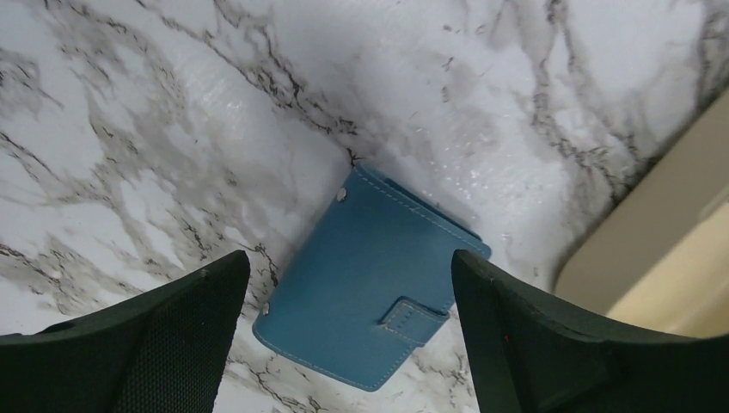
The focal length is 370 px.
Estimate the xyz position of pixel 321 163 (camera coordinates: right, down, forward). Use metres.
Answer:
(-0.021, -0.022, 0.170)

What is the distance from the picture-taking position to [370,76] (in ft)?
0.513

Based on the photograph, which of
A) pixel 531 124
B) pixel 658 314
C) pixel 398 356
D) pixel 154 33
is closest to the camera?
pixel 154 33

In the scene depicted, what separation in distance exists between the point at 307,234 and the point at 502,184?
0.323 feet

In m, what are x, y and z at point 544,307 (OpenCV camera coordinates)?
(0.042, 0.023, 0.087)

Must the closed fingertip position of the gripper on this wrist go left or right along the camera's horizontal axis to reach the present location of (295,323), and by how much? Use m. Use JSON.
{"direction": "left", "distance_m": 0.028}

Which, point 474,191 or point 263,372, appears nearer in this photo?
point 474,191

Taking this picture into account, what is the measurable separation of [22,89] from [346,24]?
13.4 centimetres

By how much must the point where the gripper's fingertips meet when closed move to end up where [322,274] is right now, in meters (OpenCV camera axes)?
(-0.014, 0.011, 0.024)

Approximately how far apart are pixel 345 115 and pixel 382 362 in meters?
0.127

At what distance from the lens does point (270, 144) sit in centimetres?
16.6

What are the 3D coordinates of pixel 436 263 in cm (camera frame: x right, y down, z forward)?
(3.2, 2.5, 17.5)

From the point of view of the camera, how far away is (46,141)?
0.521 feet

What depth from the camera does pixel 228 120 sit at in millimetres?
160

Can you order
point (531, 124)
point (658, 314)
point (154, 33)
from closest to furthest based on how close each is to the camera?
point (154, 33) → point (531, 124) → point (658, 314)

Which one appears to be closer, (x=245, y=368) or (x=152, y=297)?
(x=152, y=297)

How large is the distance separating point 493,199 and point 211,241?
0.463ft

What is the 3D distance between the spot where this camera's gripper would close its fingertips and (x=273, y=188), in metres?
0.053

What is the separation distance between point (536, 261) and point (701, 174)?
7.9 centimetres

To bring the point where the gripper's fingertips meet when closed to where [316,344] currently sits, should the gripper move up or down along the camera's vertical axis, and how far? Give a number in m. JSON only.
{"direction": "down", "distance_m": 0.049}

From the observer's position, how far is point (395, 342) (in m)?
0.190

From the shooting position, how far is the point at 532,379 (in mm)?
81

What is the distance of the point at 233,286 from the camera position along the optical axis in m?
0.129

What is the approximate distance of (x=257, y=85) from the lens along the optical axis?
15.5 centimetres

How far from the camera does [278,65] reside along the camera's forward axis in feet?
0.500

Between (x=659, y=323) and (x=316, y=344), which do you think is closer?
(x=316, y=344)

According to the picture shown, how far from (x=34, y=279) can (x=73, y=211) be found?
4.8 centimetres
